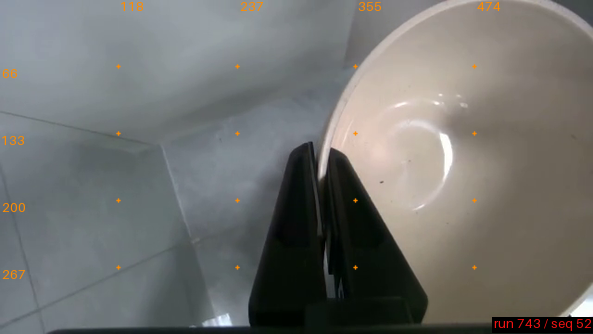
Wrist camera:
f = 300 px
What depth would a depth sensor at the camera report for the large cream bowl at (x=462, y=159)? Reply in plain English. From where the picture was taken, the large cream bowl at (x=462, y=159) is about 17 cm away.
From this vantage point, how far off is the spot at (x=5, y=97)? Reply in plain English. Relative to the camera, the spot at (x=5, y=97) sits at a depth of 28 cm.
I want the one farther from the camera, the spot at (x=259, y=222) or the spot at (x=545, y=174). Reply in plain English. Ranking the spot at (x=259, y=222) and the spot at (x=545, y=174) by depth, the farther comes out as the spot at (x=259, y=222).
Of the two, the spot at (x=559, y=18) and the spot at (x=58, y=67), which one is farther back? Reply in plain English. Ranking the spot at (x=559, y=18) and the spot at (x=58, y=67) by depth, the farther comes out as the spot at (x=58, y=67).
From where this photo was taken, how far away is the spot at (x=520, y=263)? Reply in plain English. The distance from the camera to the spot at (x=520, y=263) is 15 cm.
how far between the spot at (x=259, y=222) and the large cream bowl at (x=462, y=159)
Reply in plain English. Measured in 3D, the distance from the spot at (x=259, y=222) to the large cream bowl at (x=462, y=159) is 57 cm.
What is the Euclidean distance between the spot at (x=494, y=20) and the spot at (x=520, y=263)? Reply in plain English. The estimated distance from the spot at (x=520, y=263) to the spot at (x=494, y=20) is 11 cm.
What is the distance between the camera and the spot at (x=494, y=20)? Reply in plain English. The distance between the lens and the spot at (x=494, y=20) is 12 cm.
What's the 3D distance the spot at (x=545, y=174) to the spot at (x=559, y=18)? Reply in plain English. The vector from the spot at (x=545, y=174) to the spot at (x=559, y=18) has a length of 8 cm.
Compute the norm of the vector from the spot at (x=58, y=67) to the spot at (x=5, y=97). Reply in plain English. The actual distance between the spot at (x=58, y=67) and the spot at (x=5, y=97) is close to 7 cm.
